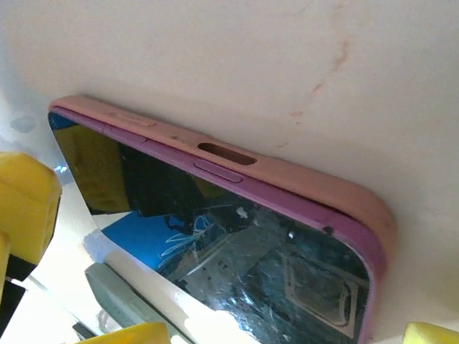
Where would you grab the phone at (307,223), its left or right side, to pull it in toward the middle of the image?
Left

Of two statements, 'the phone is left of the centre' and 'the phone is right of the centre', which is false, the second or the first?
The first

